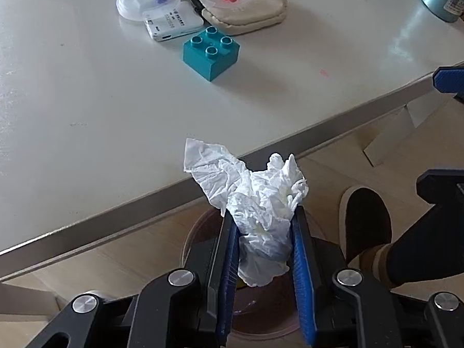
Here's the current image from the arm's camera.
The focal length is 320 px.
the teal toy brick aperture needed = 36 mm
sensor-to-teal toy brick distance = 219 mm
